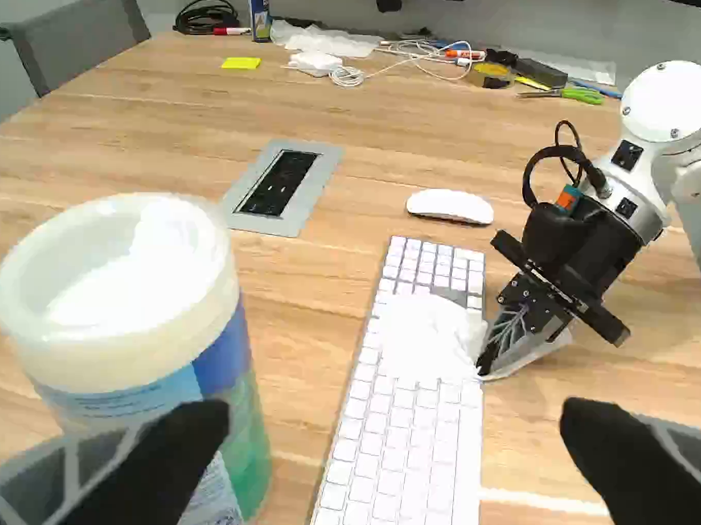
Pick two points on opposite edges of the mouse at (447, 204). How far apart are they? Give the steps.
Actual size ~ 11.1 cm
Edge pixels: (408, 198), (493, 212)
Apparent size = sqrt((493 - 408)**2 + (212 - 198)**2) = 86 px
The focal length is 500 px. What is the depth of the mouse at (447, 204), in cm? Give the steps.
Depth = focal length * actual size / apparent size = 500 * 11.1 / 86 = 64.5 cm
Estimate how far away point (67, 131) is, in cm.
76.7
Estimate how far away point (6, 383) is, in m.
0.392
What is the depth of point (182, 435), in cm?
9.0
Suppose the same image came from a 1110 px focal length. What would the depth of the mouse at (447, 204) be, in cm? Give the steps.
Depth = focal length * actual size / apparent size = 1110 * 11.1 / 86 = 143.3 cm
